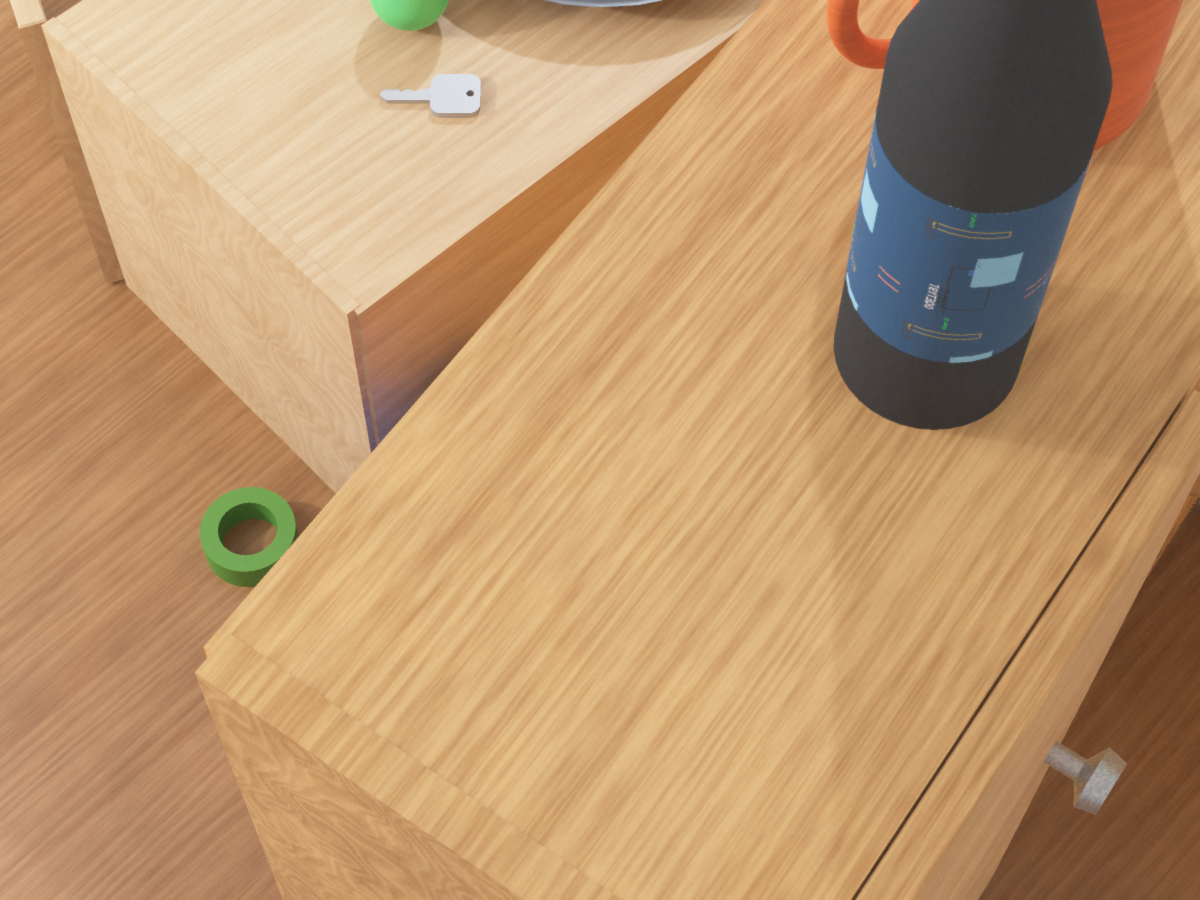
- At what distance from the camera does pixel x=353, y=422 appear, in millimetres? Number only.
= 1074
- What distance is there between the key @ x=444, y=96 and pixel x=430, y=372, in millimetres? Number only.
= 136
- Please estimate how far pixel x=994, y=268 lies from pixel x=123, y=867. [millimetres] Number only.
= 651
